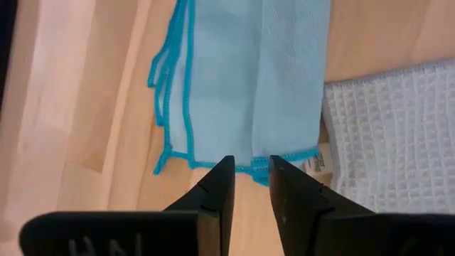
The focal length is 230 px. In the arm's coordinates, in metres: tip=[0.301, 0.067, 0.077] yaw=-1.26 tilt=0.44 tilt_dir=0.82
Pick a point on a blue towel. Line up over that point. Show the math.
Blue towel: at (236, 78)
Going straight down, the gripper lands at: (263, 156)
Gap right in the picture ~ -0.022 m
Gap up in the picture ~ 0.065 m
Picture right, in the arm's axes = (cos(yaw), sin(yaw)) = (cos(-1.26), sin(-1.26)) = (0.306, -0.952)
Picture up, in the arm's axes = (-sin(yaw), cos(yaw)) = (0.952, 0.306)
Move = gap right * picture right + gap up * picture up = -0.022 * (0.306, -0.952) + 0.065 * (0.952, 0.306) = (0.055, 0.041) m
New position = tip + move = (0.301, 0.067) + (0.055, 0.041) = (0.356, 0.108) m
Length of the move = sqrt(0.055**2 + 0.041**2) = 0.069 m
Lined up before moving (within 0.02 m)? 0.069 >= 0.02, so no
